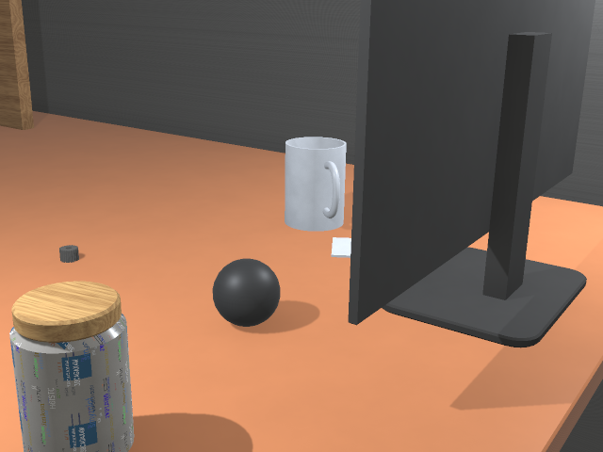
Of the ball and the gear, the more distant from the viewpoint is the gear.
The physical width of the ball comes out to 6.4 cm.
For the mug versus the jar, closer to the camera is the jar.
